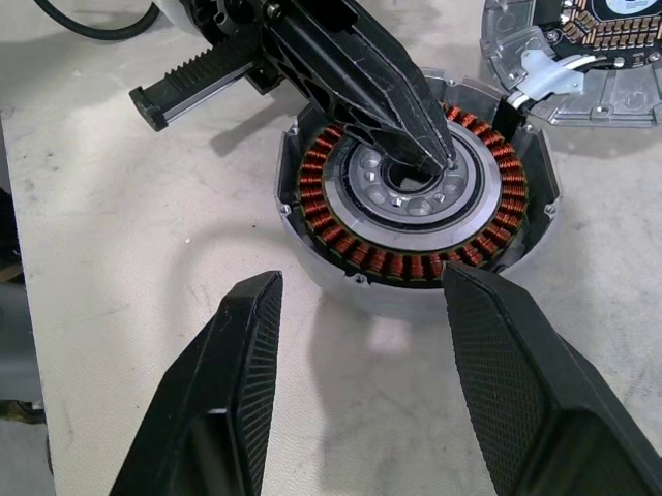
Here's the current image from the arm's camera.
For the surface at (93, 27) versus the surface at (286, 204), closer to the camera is the surface at (286, 204).
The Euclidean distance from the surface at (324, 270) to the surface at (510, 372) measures 2.7 inches.
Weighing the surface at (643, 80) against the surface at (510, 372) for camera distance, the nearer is the surface at (510, 372).
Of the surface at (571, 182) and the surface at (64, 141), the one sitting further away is the surface at (64, 141).
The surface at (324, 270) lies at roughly 5.1 inches from the camera.
